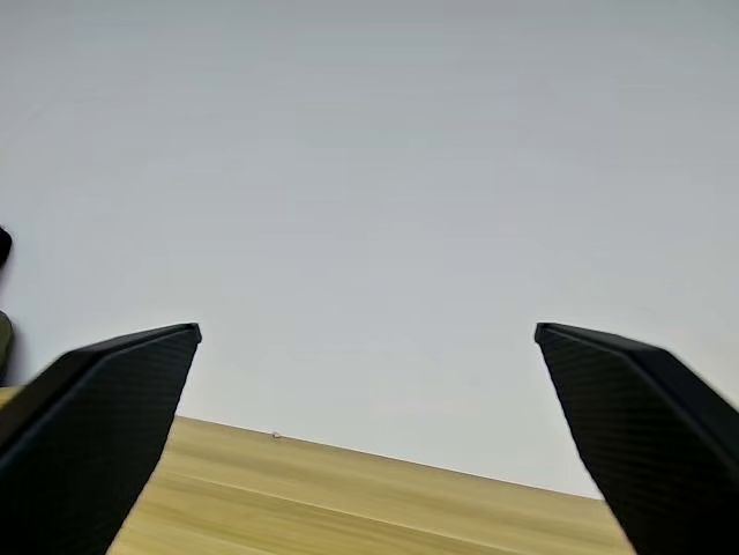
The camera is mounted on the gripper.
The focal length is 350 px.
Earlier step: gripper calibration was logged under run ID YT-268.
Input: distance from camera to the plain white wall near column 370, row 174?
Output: About 73.0 centimetres.
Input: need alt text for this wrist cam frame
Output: Two black gripper fingers open in front of a blank pale backdrop and a light wood-grain surface.
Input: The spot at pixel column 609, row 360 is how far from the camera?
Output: 6.8 centimetres.
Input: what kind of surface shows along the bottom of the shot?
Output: It's a light yellowish surface with a wood-grain look.
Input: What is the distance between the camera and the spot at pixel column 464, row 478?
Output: It's 69.1 centimetres away.
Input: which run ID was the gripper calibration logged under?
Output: YT-268
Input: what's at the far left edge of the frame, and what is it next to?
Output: Partly cut-off dark objects are at the left edge, next to the pale plain area.
